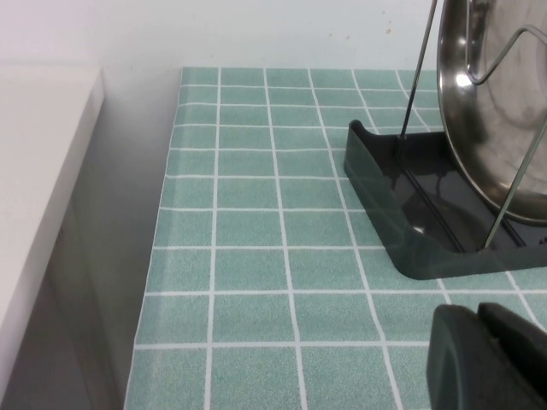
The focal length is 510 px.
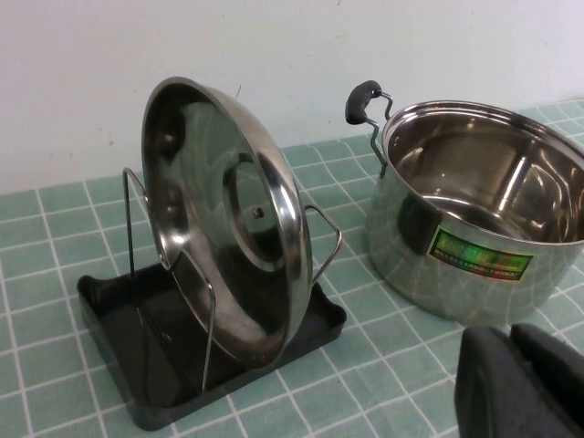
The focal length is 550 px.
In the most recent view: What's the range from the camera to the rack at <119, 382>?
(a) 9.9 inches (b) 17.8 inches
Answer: (b) 17.8 inches
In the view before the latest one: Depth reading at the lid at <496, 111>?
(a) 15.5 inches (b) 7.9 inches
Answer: (a) 15.5 inches
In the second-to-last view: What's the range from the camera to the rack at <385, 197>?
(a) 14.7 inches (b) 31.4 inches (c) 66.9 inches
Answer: (a) 14.7 inches
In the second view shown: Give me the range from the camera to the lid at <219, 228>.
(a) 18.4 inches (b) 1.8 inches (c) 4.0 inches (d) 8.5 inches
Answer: (a) 18.4 inches
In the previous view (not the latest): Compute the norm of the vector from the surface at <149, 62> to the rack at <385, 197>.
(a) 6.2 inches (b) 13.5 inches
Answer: (b) 13.5 inches
